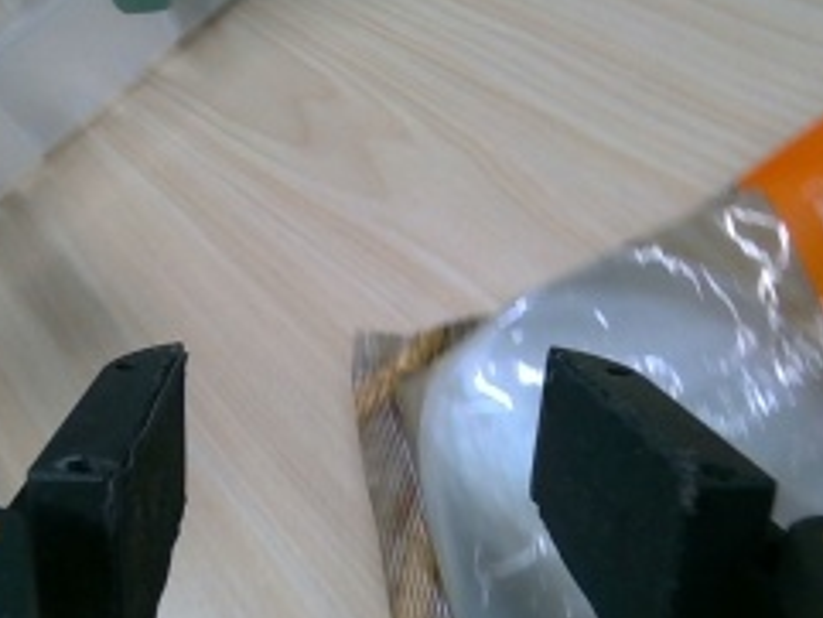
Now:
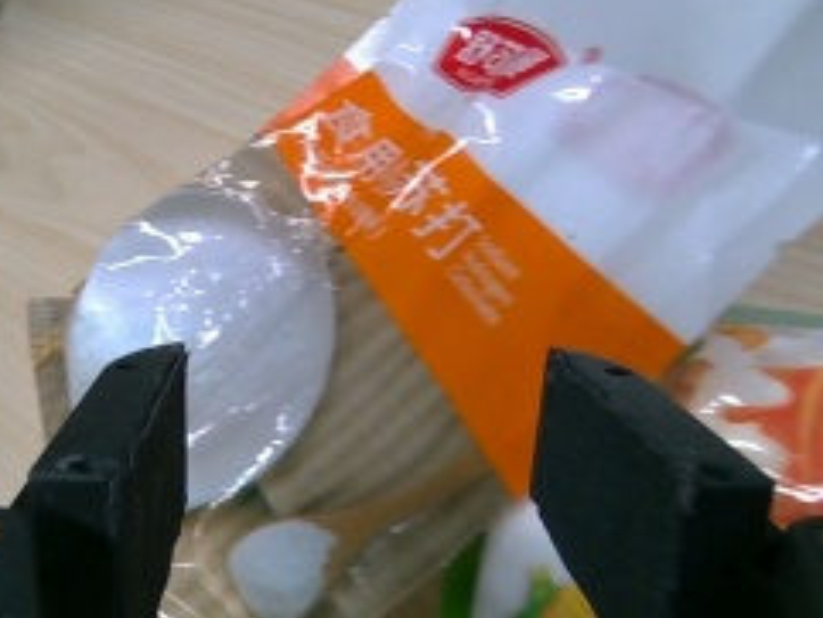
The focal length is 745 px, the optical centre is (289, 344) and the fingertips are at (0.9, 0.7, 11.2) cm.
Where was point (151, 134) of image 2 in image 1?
[500, 130]
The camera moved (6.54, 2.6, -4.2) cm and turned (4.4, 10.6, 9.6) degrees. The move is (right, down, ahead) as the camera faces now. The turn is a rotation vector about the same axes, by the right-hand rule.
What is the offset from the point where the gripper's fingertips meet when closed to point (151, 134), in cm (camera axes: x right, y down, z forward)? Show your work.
In image 1: (500, 130)
Lens distortion: small
Corrected for the turn = (500, 130) rotated by (-4.4, -10.6, -9.6) degrees = (323, 177)
Parallax in x = 323 - 151 = 172 px
Pixels from centre = 323 - 289 = 34 px
Depth = (focal length · move right - pixels from centre · move ahead) / parallax = (745 · 6.54 - 34 · (-4.2)) / 172 = (4872.3 - (-142.8)) / 172 = 5015.1 / 172 = 29.2 cm
Right of the camera = (x - centre x) · depth / focal length = (151 - 289) · 29.2 / 745 = -5.4 cm
Down from the camera = (y - centre y) · depth / focal length = (134 - 344) · 29.2 / 745 = -8.2 cm
From the fingertips = (right, down, depth) - fingertips = (-5.4, -8.2, 29.2) - (0.9, 0.7, 11.2) = (-6.3, -8.9, 18.0) cm
Between the fingers? no
